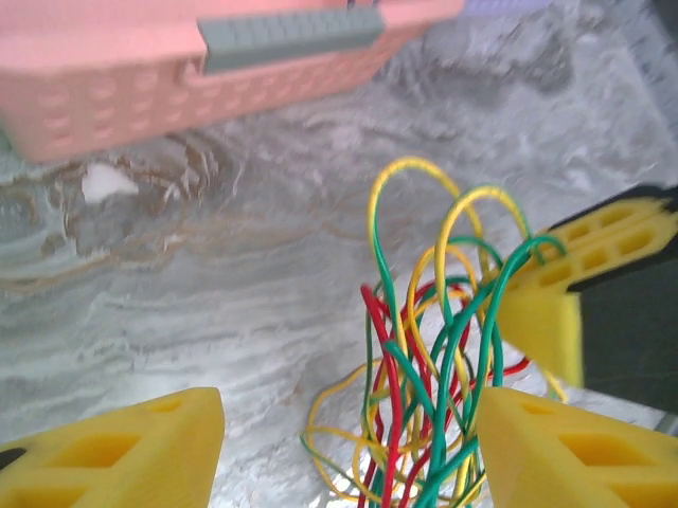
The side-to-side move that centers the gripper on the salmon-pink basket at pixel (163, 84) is 6.8 cm left.
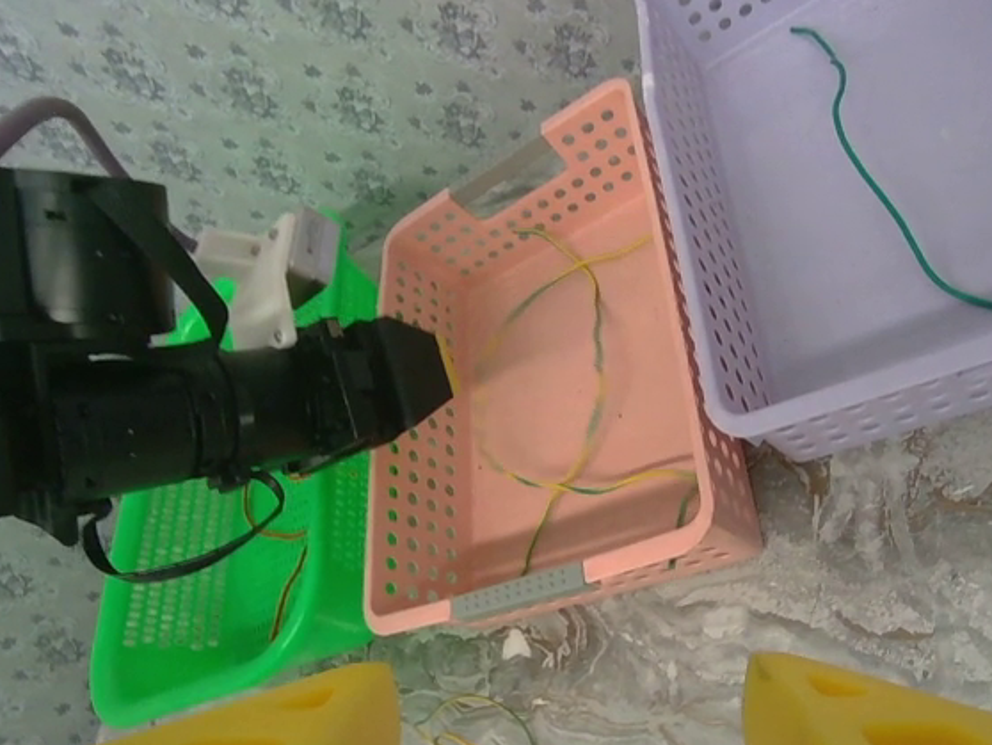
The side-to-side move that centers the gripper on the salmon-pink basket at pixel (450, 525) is 7.1 cm left.
